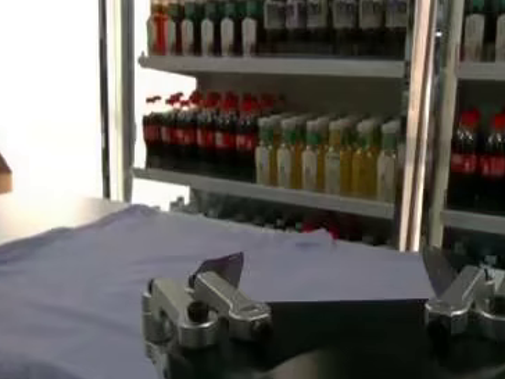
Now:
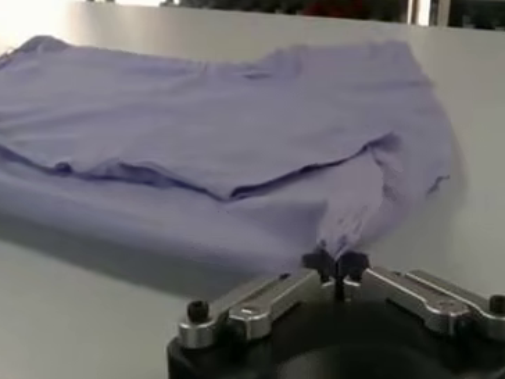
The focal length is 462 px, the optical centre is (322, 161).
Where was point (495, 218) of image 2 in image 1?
out of view
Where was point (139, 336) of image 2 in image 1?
out of view
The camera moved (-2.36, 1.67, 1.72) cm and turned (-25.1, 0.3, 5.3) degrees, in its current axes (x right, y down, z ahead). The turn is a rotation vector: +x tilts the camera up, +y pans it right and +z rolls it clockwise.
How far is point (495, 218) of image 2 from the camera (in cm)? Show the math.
In image 1: out of view, so can't triangulate
Depth ≈ 31.0 cm
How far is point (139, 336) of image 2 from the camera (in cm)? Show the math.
In image 1: out of view, so can't triangulate
Depth ≈ 24.8 cm
